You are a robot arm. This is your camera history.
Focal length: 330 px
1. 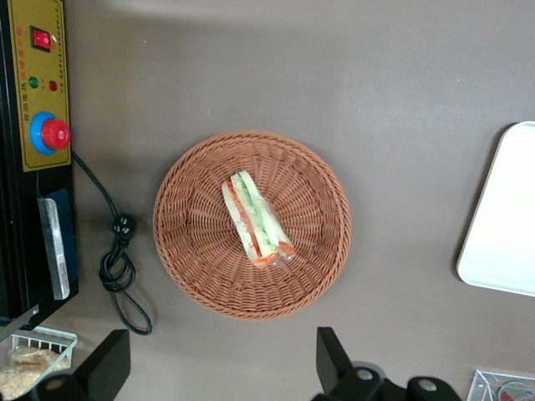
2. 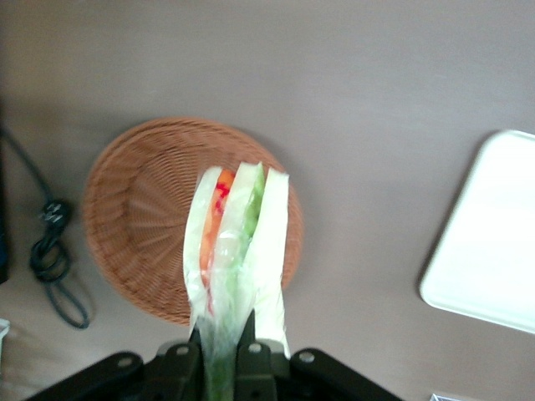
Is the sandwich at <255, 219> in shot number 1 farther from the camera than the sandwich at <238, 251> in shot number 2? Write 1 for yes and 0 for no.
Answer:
1
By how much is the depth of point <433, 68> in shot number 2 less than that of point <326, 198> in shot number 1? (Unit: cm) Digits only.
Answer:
8.5
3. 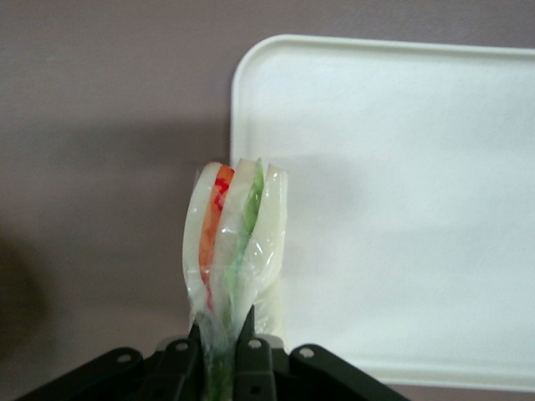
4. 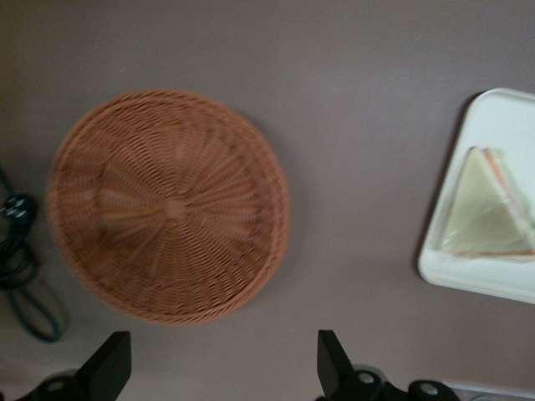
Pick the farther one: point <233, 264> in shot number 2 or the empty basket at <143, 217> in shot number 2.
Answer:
empty basket at <143, 217> in shot number 2
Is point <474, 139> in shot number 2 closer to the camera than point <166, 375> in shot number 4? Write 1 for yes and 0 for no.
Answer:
1
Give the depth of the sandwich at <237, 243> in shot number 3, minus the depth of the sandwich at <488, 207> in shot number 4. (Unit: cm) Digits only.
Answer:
-28.3
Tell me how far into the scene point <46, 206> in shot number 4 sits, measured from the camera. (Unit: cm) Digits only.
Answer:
45.0
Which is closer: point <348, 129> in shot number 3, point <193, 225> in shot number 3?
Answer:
point <193, 225> in shot number 3
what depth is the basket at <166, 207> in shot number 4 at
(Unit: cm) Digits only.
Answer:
43.9
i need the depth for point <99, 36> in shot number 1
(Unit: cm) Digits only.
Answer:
49.0
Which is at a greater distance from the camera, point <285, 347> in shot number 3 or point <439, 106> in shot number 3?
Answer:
point <285, 347> in shot number 3
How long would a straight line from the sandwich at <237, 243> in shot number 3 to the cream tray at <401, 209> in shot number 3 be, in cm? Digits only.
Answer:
14.7
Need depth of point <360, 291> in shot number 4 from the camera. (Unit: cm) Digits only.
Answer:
46.9
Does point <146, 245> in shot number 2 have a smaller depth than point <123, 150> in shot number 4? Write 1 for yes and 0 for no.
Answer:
0
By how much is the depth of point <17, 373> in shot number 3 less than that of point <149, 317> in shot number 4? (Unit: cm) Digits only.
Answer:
12.3
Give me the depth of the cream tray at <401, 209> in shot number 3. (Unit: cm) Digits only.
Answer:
24.6
